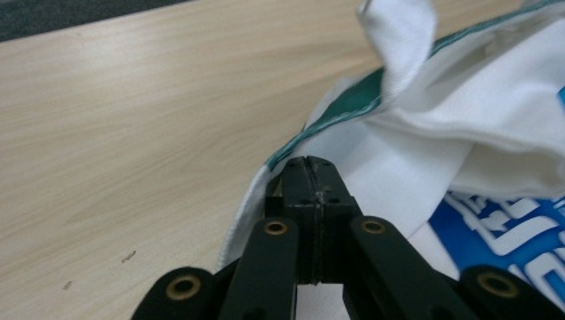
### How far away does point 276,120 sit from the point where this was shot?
about 9.2 inches

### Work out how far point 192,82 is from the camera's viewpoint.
about 9.4 inches

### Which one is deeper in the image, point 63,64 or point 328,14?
point 328,14

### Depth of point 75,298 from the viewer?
about 6.3 inches

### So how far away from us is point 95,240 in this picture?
about 6.9 inches

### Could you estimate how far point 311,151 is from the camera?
about 4.6 inches

